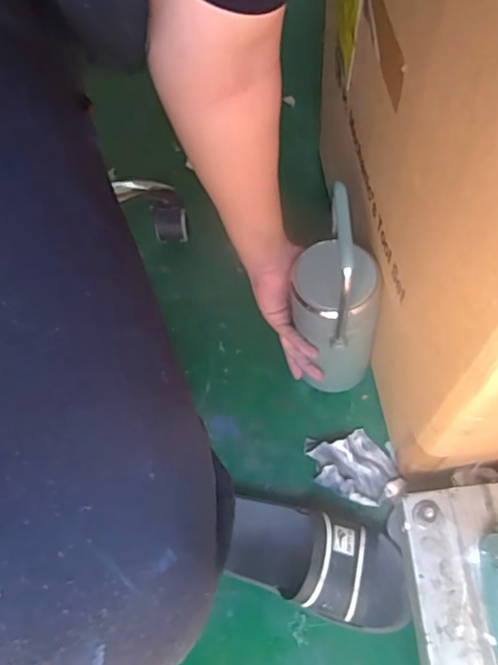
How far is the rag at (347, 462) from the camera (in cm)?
70.4
